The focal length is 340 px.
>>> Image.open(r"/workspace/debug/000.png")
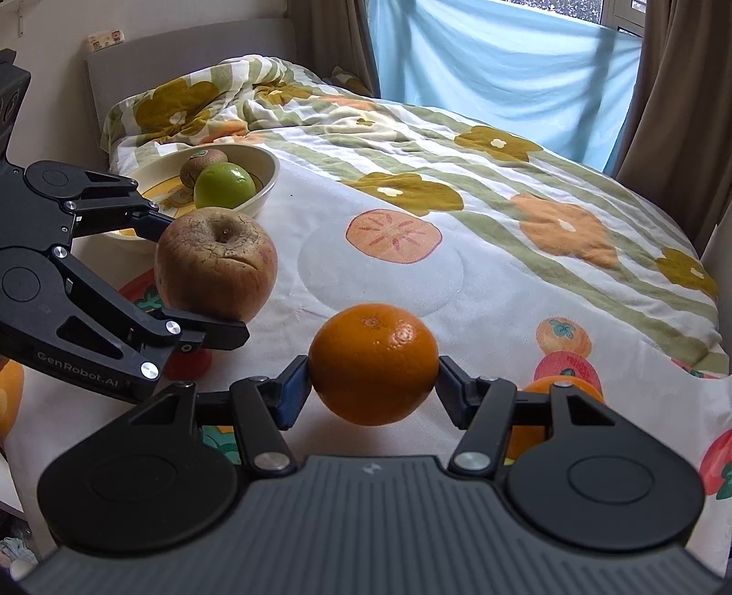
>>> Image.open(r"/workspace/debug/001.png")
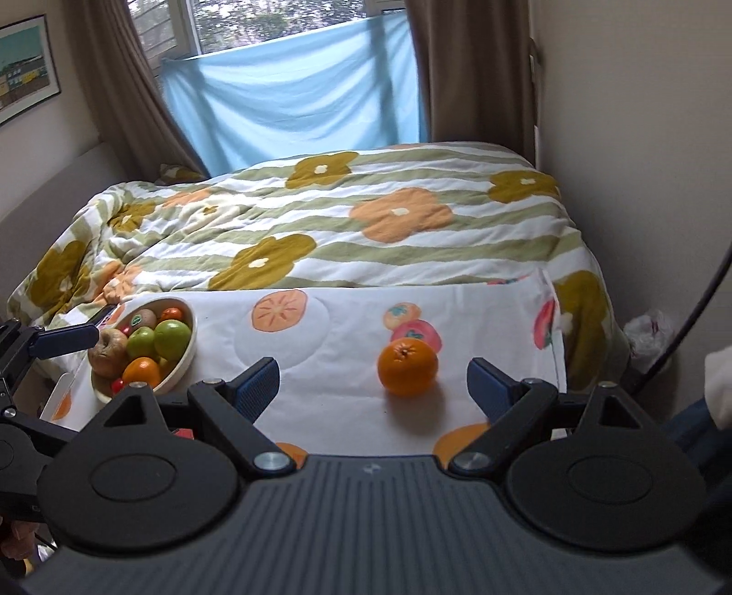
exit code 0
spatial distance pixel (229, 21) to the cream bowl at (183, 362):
1665 mm
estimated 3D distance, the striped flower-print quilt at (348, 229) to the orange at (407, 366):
651 mm
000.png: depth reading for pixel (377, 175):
812 mm
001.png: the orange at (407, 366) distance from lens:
313 mm
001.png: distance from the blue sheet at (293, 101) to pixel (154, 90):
765 mm
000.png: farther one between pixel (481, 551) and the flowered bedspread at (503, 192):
the flowered bedspread at (503, 192)
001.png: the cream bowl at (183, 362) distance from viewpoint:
368 mm
